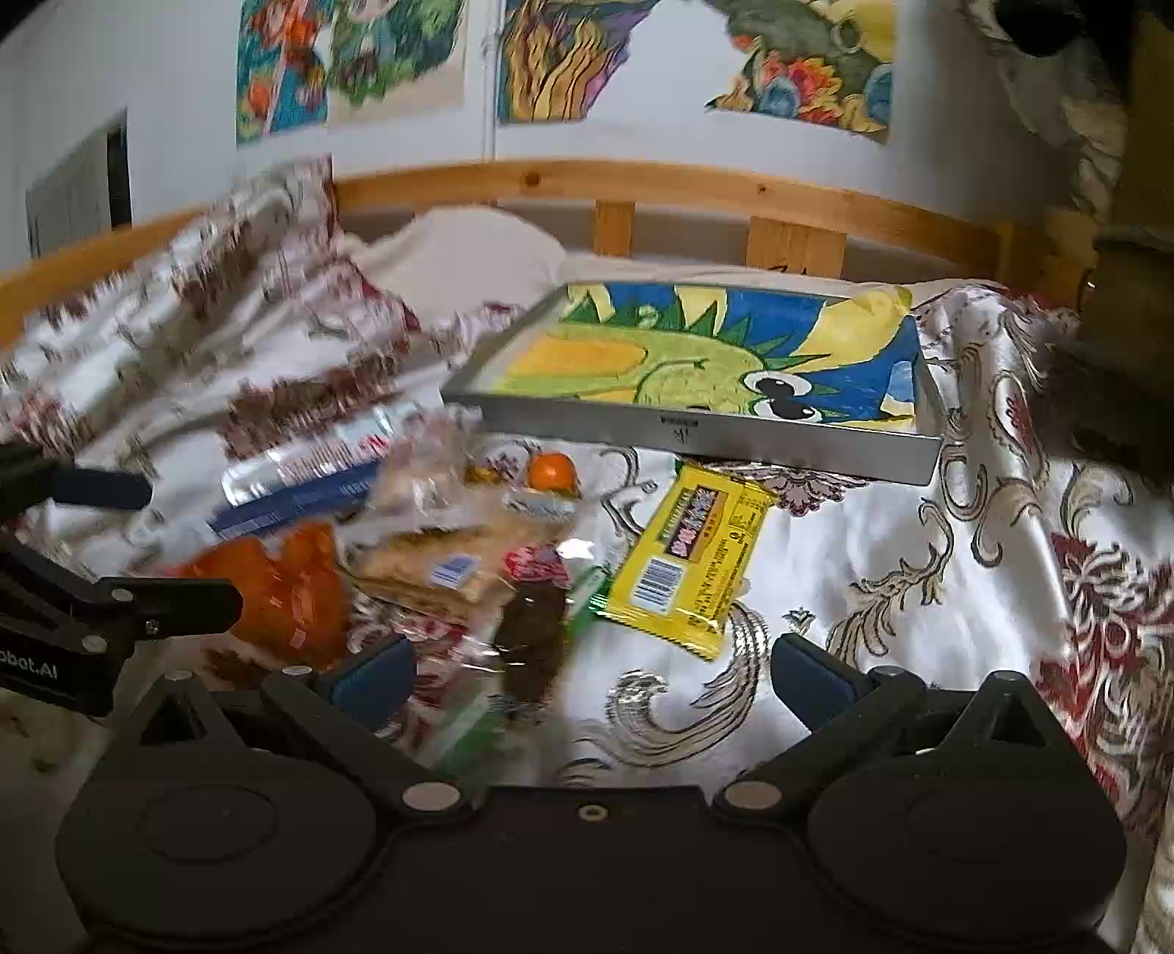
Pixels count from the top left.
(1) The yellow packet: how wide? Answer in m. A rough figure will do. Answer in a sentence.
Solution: I'd put it at 0.05 m.
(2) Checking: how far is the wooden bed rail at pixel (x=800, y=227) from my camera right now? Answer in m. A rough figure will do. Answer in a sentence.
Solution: That's 0.56 m.
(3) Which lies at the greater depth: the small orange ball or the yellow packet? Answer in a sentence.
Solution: The small orange ball is farther.
